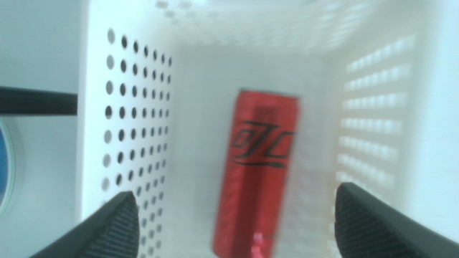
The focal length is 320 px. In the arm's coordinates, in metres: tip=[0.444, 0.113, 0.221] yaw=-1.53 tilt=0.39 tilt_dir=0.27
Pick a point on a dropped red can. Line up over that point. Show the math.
Dropped red can: at (259, 182)
Spot straight below the gripper: (250, 176)
Offset right in the image ≈ 0.006 m
Offset up in the image ≈ -0.003 m
Image right, in the arm's axes = (cos(yaw), sin(yaw)) = (cos(-1.53), sin(-1.53)) = (0.041, -0.999)
Image up, in the arm's axes = (-sin(yaw), cos(yaw)) = (0.999, 0.041)
Move = offset right × image right + offset up × image up = 0.006 × (0.041, -0.999) + (-0.003) × (0.999, 0.041) = (-0.003, -0.006) m
Target = tip + move = (0.444, 0.113) + (-0.003, -0.006) = (0.441, 0.107) m
Distance to move = √((-0.003)² + (-0.006)²) = 0.007 m
Already lined up (within 0.02 m)? 0.007 < 0.02, so yes
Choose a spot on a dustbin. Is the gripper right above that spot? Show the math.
Dustbin: at (122, 144)
Spot straight below the gripper: (250, 176)
Offset right in the image ≈ -0.079 m
Offset up in the image ≈ 0.025 m
Image right, in the arm's axes = (cos(yaw), sin(yaw)) = (cos(-1.53), sin(-1.53)) = (0.041, -0.999)
Image up, in the arm's axes = (-sin(yaw), cos(yaw)) = (0.999, 0.041)
Move = offset right × image right + offset up × image up = -0.079 × (0.041, -0.999) + 0.025 × (0.999, 0.041) = (0.022, 0.080) m
Target = tip + move = (0.444, 0.113) + (0.022, 0.080) = (0.466, 0.193) m
Distance to move = √(0.022² + 0.080²) = 0.083 m
Lined up (within 0.02 m)? 0.083 ≥ 0.02, so no
